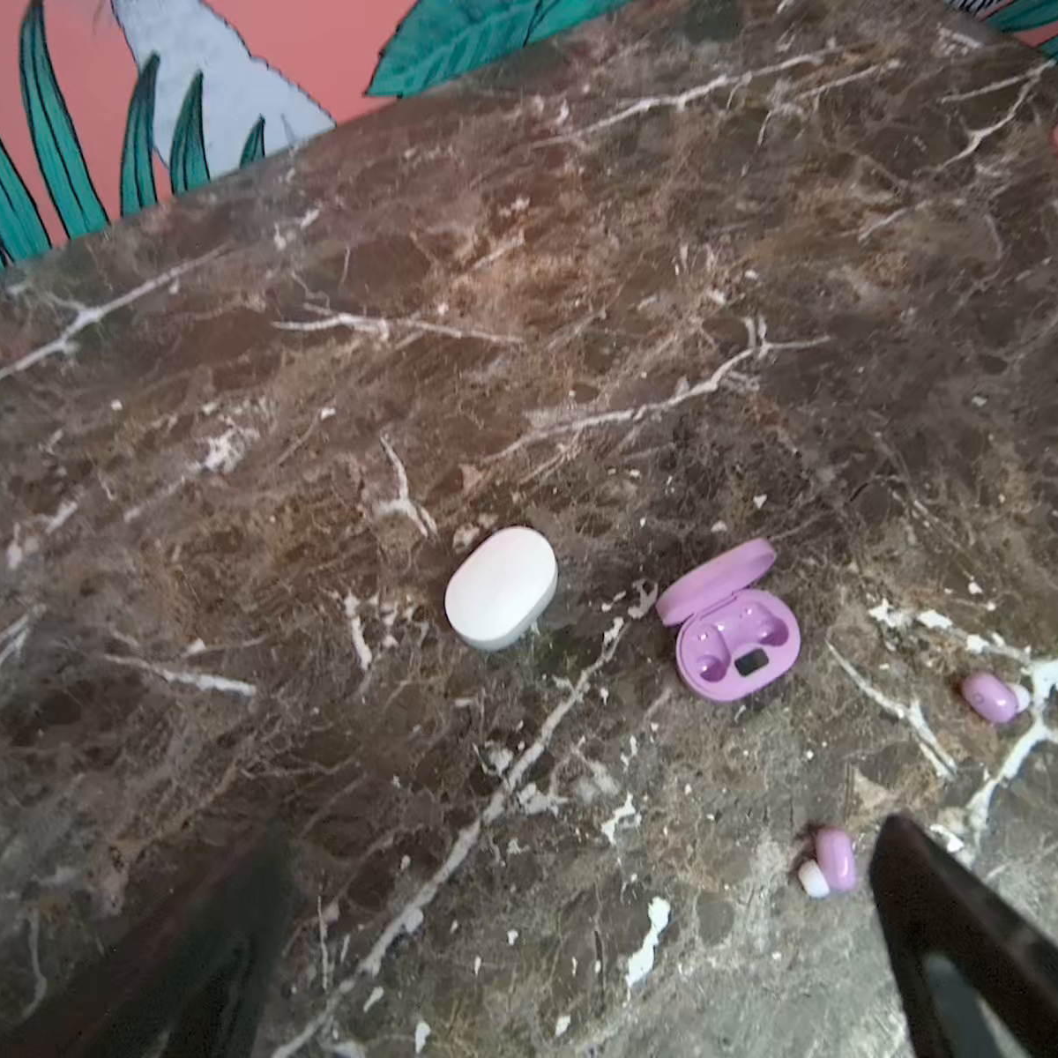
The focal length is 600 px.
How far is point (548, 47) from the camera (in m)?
0.539
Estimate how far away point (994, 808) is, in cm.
25.8
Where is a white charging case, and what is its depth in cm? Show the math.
Position in the image: (499, 592)
Edges: (459, 635), (546, 540)
Size in pixels = √((546 - 459)² + (635 - 540)²) = 129 px
Real size ≈ 5.9 cm
Distance = focal length · real size / size in pixels = 600 · 5.9 / 129 = 27.4 cm
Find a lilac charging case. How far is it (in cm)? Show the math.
Position in the image: (741, 637)
Edges: (708, 561), (756, 689)
Size in pixels = √((756 - 708)² + (689 - 561)²) = 137 px
Real size ≈ 6.2 cm
Distance = focal length · real size / size in pixels = 600 · 6.2 / 137 = 27.2 cm
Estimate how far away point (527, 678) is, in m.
0.290
